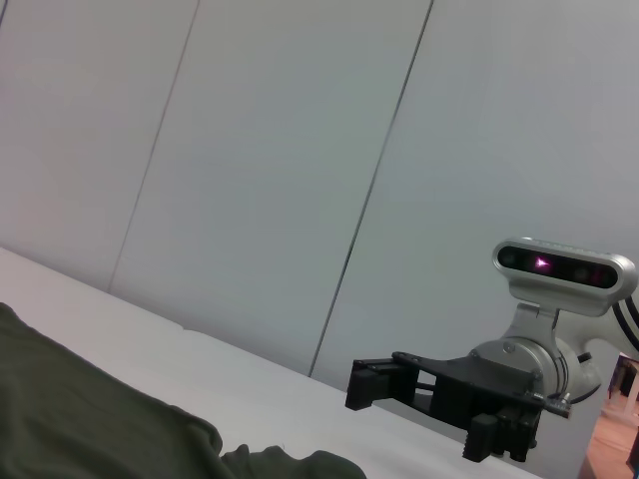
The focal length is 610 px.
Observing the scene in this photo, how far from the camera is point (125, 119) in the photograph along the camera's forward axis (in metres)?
1.041

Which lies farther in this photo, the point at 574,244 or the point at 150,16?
the point at 150,16

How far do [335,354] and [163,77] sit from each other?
0.541 metres

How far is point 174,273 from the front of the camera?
39.05 inches

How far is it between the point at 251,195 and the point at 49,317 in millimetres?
348

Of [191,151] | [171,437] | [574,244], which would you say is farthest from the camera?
[191,151]

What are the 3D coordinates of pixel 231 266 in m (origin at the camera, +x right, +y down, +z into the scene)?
(-0.128, 0.036, 0.960)

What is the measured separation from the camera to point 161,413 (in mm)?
540

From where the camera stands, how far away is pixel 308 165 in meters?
0.931

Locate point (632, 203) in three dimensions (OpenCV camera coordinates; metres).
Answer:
(0.409, -0.052, 0.784)

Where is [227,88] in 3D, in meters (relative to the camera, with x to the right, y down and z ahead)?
(-0.137, -0.252, 0.985)

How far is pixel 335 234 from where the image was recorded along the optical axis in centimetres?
90.8

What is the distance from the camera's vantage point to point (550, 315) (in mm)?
476

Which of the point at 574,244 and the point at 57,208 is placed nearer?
the point at 574,244

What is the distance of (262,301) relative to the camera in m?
0.938

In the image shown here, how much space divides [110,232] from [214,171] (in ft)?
0.707

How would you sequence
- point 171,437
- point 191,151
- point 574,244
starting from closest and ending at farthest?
1. point 171,437
2. point 574,244
3. point 191,151

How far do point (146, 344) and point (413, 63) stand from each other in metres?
0.544

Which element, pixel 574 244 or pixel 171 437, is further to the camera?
pixel 574 244

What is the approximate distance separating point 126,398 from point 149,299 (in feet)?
1.513

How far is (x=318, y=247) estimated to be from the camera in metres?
0.915

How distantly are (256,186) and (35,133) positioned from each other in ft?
1.448

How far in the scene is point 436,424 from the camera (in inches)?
33.29
